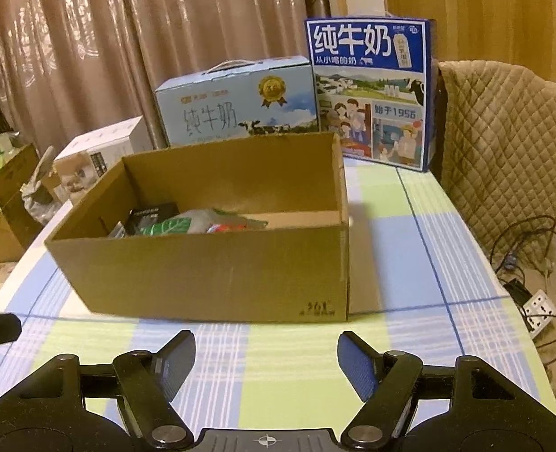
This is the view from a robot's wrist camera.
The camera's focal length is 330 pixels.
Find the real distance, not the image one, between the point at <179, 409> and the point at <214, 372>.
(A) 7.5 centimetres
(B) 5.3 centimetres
(B)
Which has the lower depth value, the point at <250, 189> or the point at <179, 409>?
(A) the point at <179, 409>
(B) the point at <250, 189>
(A)
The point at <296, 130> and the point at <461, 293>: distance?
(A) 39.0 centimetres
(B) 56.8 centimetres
(A)
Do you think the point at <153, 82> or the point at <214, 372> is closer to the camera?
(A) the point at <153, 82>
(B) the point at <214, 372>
(B)
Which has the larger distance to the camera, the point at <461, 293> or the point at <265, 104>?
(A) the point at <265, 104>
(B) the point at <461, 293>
(A)
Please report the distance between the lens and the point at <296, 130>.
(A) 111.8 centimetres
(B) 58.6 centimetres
(B)
